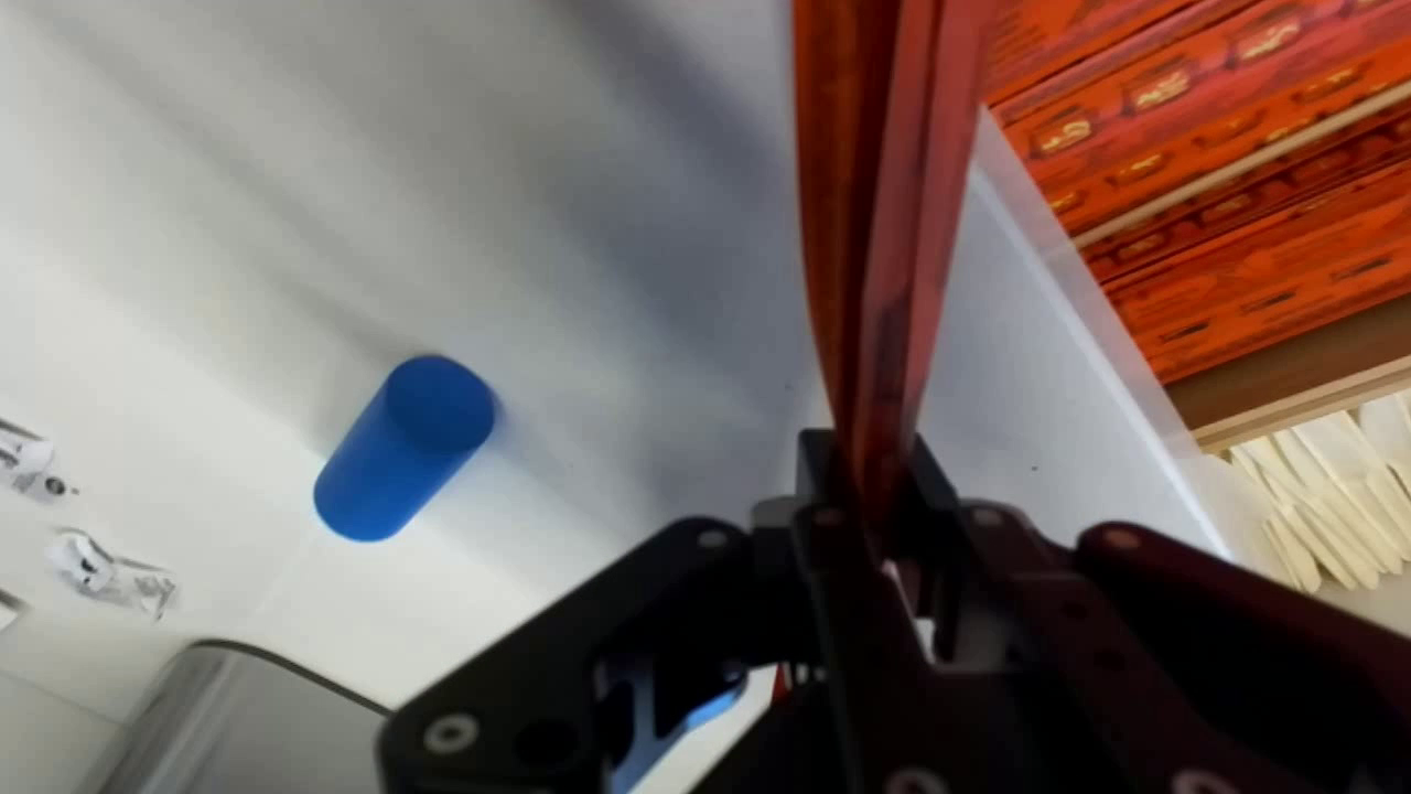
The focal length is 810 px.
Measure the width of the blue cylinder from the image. 3 cm.
